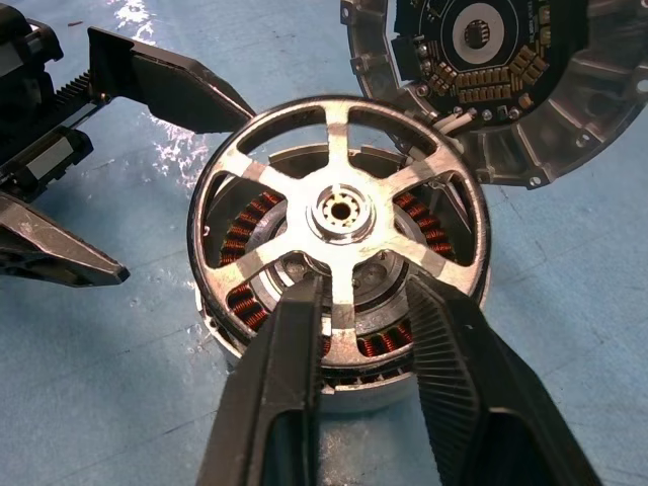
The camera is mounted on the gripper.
Which of point <43, 255> and point <186, 292> is at the front, depth-wise?
Answer: The closer one is point <43, 255>.
Check if the spoked rotor at pixel <338, 212> is closer to camera than point <31, 386>.
Answer: Yes
Quick one: depth of point <304, 218>?
Answer: The depth is 0.106m.
If I'm looking through this camera, how far away is point <187, 107>?
Answer: The depth is 0.153m.
How far off is point <27, 84> from whoever took this picture?
Answer: Around 0.147m.
